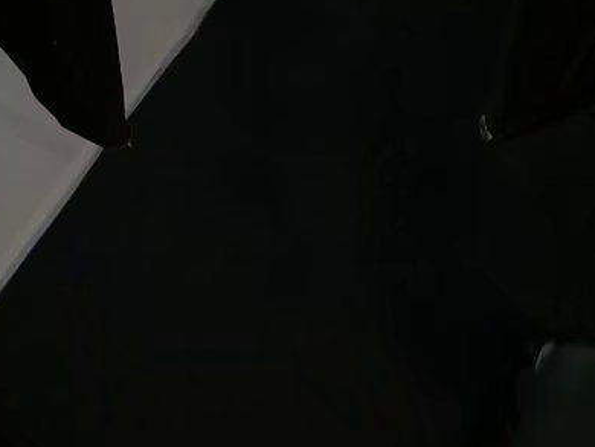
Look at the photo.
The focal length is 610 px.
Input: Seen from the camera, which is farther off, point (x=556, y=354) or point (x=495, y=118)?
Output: point (x=556, y=354)
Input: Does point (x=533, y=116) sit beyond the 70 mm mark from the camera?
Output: yes
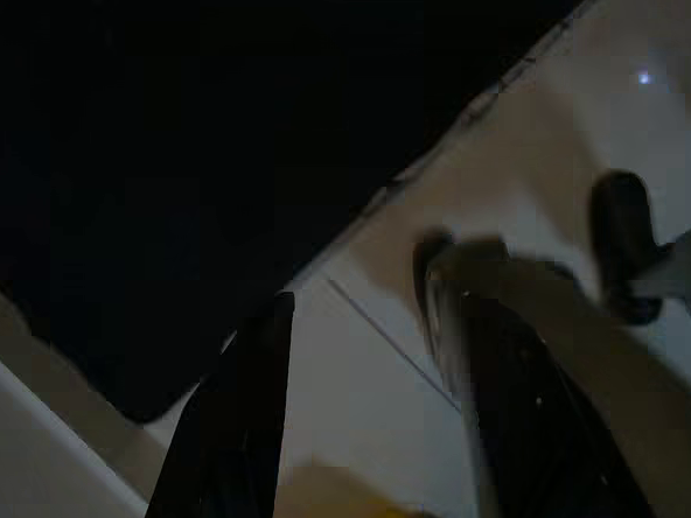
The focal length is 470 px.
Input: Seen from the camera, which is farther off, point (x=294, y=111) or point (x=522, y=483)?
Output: point (x=294, y=111)
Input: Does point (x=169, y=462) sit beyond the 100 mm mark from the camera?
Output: no
